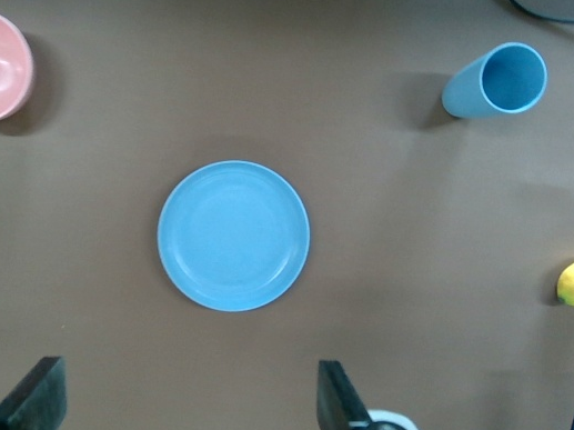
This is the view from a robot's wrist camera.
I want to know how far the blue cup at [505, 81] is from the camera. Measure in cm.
53 cm
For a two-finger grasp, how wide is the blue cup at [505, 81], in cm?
8 cm
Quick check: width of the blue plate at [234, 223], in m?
0.20 m
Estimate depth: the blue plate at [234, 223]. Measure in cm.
58 cm
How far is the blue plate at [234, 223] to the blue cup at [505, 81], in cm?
39 cm
